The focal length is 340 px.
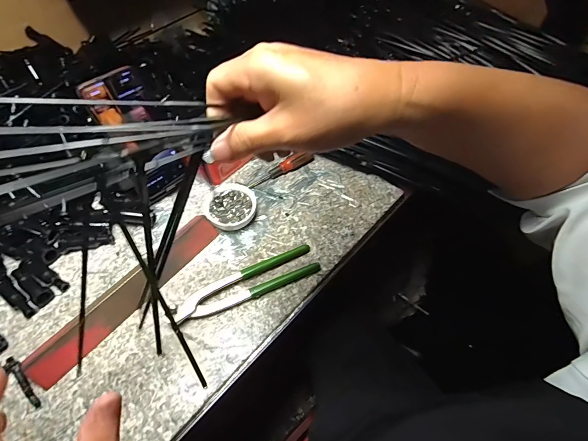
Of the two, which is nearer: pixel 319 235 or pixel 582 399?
pixel 582 399

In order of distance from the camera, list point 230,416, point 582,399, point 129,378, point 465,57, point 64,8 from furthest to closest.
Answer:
point 230,416
point 64,8
point 465,57
point 129,378
point 582,399

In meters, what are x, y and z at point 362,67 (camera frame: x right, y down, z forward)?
(0.039, -0.087, 0.194)

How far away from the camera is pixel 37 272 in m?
0.447

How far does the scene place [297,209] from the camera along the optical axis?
523mm

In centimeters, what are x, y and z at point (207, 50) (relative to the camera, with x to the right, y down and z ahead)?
(-15.5, -30.3, 61.0)

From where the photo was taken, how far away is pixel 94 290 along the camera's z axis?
0.444m

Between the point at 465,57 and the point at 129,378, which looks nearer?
the point at 129,378

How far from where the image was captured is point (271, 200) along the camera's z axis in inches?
20.93

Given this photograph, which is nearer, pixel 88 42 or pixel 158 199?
pixel 158 199

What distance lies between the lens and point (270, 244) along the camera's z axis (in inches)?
19.21

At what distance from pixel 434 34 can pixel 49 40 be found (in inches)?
24.76

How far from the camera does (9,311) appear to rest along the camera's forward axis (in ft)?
1.405

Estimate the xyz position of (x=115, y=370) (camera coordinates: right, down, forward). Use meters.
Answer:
(-0.202, 0.170, 0.389)

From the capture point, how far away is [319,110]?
191 millimetres

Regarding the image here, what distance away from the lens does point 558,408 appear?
0.208 metres

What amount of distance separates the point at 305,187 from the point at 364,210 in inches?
4.00

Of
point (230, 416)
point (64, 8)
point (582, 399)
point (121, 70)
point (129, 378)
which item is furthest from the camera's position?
point (230, 416)

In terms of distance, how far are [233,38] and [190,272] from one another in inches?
16.34

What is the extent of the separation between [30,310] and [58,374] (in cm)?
9.8

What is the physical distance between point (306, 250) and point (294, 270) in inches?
1.45
